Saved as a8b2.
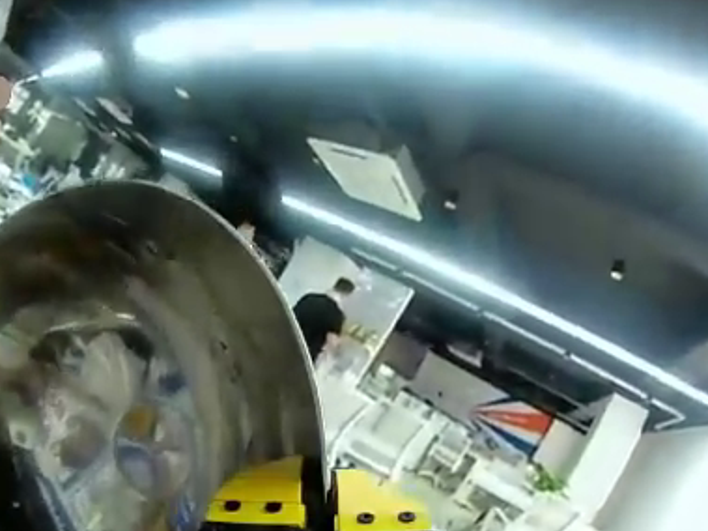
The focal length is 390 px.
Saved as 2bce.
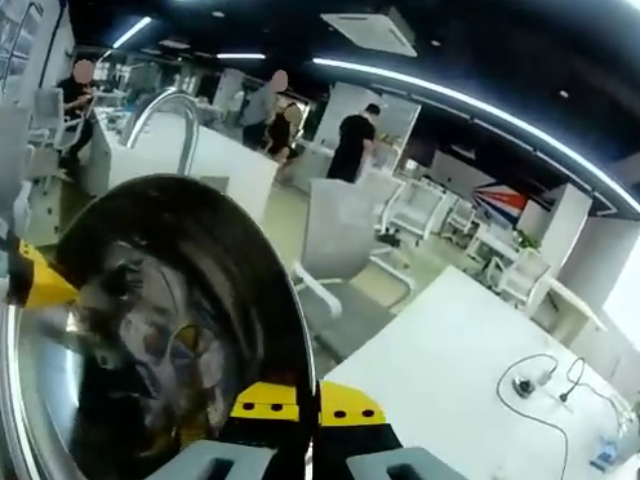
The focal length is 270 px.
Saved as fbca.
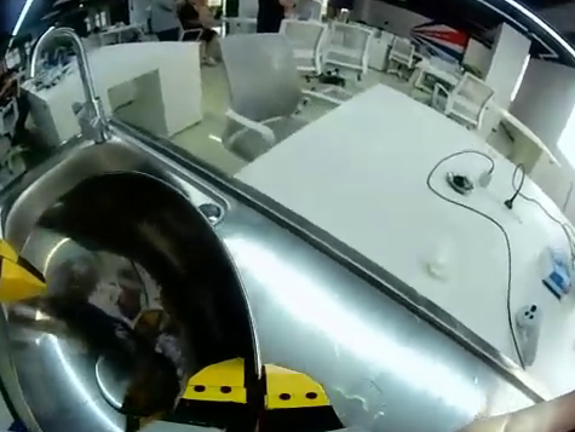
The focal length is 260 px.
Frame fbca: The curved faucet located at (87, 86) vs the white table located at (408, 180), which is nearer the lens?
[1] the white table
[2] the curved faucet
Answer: [2] the curved faucet
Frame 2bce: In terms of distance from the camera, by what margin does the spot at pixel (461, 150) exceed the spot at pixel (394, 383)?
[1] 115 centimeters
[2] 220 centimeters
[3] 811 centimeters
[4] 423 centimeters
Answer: [4] 423 centimeters
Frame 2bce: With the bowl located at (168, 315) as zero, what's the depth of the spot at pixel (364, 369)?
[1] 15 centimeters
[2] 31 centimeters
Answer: [2] 31 centimeters
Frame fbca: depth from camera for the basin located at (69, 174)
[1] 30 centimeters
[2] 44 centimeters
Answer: [2] 44 centimeters
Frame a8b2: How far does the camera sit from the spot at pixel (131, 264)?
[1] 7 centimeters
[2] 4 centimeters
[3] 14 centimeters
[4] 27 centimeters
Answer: [3] 14 centimeters
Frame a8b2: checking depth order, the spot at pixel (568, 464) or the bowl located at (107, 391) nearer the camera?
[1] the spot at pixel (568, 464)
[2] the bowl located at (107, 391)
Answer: [2] the bowl located at (107, 391)
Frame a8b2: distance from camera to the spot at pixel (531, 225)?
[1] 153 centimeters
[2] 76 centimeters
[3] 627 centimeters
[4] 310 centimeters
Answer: [4] 310 centimeters
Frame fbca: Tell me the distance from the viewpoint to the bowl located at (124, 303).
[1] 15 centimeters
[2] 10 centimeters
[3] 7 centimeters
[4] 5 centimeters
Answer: [1] 15 centimeters
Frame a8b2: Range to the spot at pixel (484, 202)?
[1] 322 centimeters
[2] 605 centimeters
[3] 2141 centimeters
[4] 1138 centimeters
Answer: [1] 322 centimeters
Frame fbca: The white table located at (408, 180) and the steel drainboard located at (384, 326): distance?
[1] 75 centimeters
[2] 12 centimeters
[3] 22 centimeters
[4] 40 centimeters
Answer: [4] 40 centimeters
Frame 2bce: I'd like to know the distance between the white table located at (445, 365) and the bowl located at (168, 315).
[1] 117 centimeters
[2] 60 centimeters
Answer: [2] 60 centimeters
